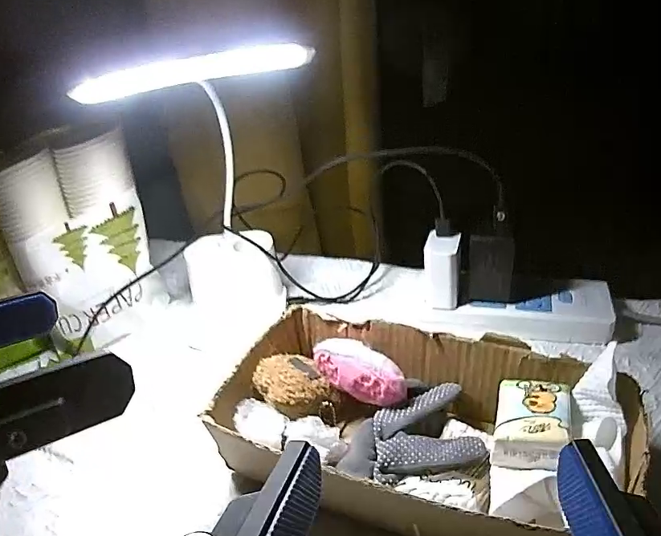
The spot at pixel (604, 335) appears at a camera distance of 385 mm.
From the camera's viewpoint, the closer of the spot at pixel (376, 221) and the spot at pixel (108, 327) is the spot at pixel (108, 327).
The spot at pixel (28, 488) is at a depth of 326 mm.
